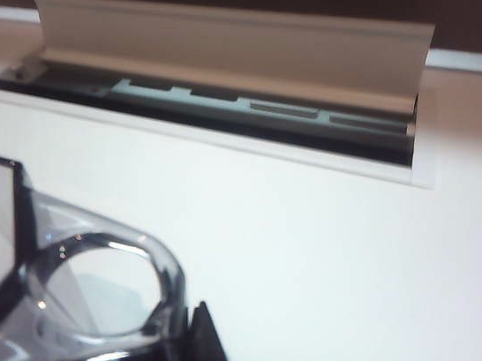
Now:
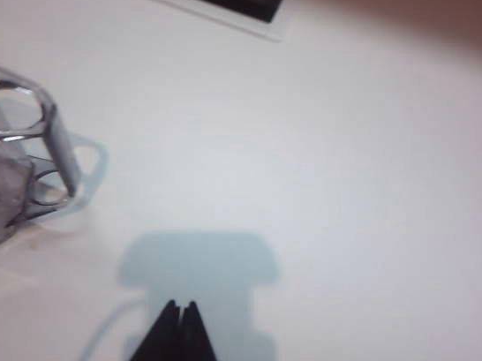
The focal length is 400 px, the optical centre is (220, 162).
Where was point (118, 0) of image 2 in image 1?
[221, 157]
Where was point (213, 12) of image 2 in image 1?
[334, 161]
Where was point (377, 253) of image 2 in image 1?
out of view
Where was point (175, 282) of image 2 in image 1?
out of view
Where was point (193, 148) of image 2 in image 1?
[363, 348]
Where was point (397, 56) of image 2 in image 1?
out of view
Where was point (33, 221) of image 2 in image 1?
out of view
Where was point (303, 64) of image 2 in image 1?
[475, 214]
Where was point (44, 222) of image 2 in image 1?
out of view
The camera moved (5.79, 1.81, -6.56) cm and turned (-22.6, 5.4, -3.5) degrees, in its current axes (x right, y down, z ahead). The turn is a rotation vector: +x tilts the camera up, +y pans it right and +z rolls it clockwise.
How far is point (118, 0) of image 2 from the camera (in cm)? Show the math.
Match in image 1: (221, 157)
Lens distortion: small
Without the rotation = (221, 157) rotated by (22.6, -5.4, 3.5) degrees = (187, -12)
Shift in x = 187 - 118 = 69 px
Pixels from centre = 187 - 220 = -33 px
Depth = (focal length · move right - pixels from centre · move ahead) / shift = (400 · 5.79 - (-33) · (-6.56)) / 69 = (2316 - 216.48) / 69 = 2099.52 / 69 = 30.4 cm
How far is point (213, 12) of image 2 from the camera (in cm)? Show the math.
Match in image 1: (334, 161)
Lens distortion: small
Without the rotation = (334, 161) rotated by (22.6, -5.4, 3.5) degrees = (306, 3)
Shift in x = 306 - 213 = 93 px
Pixels from centre = 306 - 220 = 86 px
Depth = (focal length · move right - pixels from centre · move ahead) / shift = (400 · 5.79 - 86 · (-6.56)) / 93 = (2316 - (-564.16)) / 93 = 2880.16 / 93 = 31.0 cm
